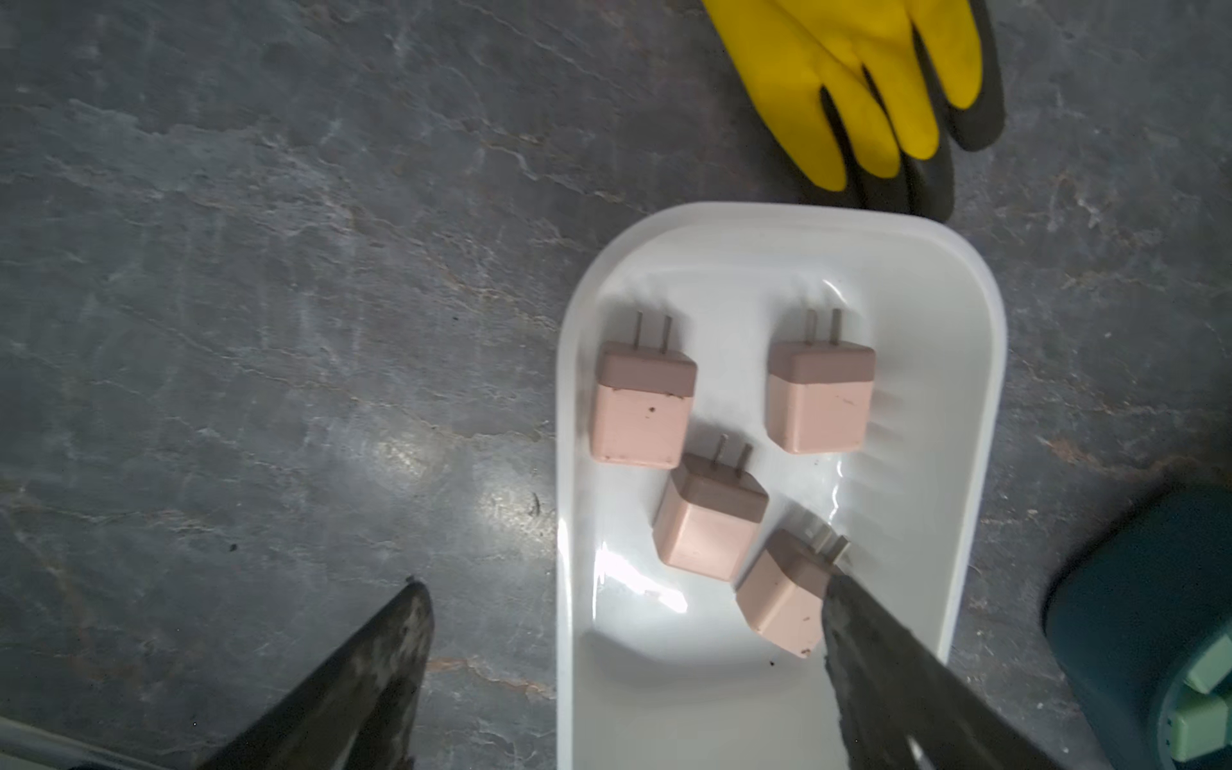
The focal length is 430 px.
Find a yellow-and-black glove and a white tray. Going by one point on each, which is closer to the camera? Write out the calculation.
Yellow-and-black glove: at (857, 73), depth ≈ 17.6 cm
White tray: at (677, 691), depth ≈ 23.3 cm
Comparison: 17.6 < 23.3
Closer: yellow-and-black glove
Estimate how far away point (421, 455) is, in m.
0.20
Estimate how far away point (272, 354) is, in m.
0.18
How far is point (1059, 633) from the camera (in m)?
0.27
